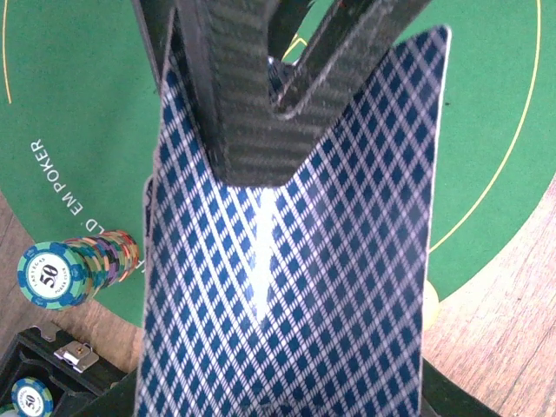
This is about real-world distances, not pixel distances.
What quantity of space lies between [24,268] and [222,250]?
0.200m

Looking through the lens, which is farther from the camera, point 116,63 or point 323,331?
point 116,63

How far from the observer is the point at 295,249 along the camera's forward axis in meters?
0.066

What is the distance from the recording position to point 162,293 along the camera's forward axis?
5.1cm

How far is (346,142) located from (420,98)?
1.4cm

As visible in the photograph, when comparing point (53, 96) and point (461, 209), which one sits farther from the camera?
point (53, 96)

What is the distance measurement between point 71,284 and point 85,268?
0.46 inches

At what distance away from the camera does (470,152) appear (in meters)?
0.248

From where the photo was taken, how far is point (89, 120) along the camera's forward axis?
0.277 metres

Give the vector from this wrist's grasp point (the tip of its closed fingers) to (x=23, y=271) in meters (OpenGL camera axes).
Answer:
(-0.153, -0.001, -0.104)

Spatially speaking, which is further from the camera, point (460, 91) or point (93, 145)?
point (93, 145)

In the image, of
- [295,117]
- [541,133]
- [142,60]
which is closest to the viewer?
[295,117]

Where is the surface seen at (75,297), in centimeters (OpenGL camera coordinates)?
(-12.2, -5.1, -19.8)

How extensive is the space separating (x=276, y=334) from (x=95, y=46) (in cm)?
30.1

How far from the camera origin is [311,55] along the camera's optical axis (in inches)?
2.41

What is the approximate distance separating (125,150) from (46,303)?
12.9 cm

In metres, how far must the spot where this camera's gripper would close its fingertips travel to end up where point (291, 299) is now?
0.034

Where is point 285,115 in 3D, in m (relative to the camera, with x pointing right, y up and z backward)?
(0.001, 0.017, -0.060)

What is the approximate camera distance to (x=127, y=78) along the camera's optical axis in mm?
272

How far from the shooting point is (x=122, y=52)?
271 mm

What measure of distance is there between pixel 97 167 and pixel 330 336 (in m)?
0.277

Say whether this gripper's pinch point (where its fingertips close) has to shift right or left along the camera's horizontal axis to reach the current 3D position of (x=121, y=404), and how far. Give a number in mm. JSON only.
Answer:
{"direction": "left", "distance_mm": 26}

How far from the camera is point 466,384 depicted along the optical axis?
26.1 cm

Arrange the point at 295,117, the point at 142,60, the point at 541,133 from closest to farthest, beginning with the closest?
the point at 295,117 < the point at 541,133 < the point at 142,60

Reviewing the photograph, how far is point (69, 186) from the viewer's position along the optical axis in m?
0.282

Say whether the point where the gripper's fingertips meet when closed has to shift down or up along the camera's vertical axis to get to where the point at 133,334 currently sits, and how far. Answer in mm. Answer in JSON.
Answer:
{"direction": "down", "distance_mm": 69}

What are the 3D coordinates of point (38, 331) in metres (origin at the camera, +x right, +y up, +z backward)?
(-0.197, -0.097, -0.273)
